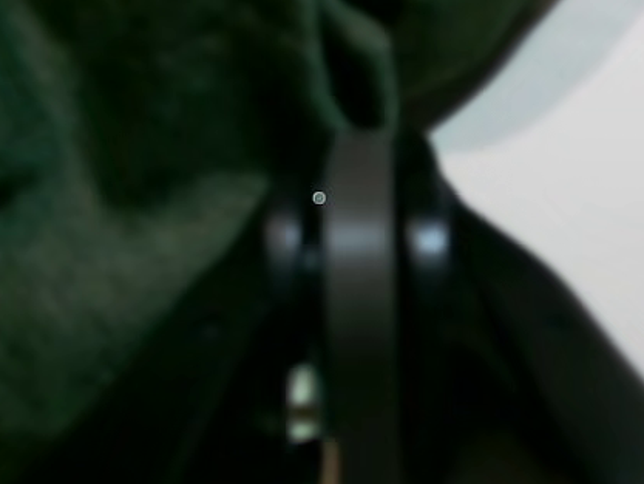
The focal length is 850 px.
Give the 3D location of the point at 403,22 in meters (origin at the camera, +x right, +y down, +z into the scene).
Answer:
(0.010, -0.027, 0.106)

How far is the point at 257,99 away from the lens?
11.2 cm

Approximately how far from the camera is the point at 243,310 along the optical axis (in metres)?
0.085

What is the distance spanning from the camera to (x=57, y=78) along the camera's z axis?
0.117 m

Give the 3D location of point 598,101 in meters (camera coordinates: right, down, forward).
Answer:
(0.036, -0.018, 0.108)

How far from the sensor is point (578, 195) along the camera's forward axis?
0.352ft

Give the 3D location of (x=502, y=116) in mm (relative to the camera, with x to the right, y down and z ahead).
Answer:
(24, -16, 110)

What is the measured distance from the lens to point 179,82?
113 millimetres

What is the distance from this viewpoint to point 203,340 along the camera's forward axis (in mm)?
82

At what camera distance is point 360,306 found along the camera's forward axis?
9.1cm

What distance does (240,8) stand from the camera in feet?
0.356

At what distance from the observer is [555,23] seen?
109 mm
